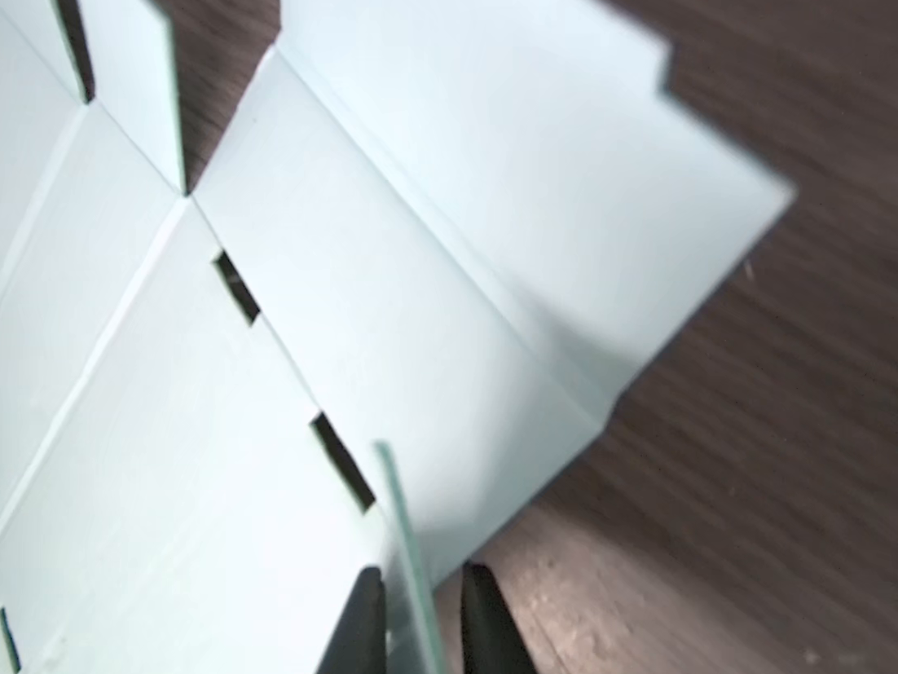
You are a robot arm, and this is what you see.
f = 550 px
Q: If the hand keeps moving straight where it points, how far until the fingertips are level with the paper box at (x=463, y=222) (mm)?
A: ~35 mm
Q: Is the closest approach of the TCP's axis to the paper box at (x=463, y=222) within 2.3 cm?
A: no
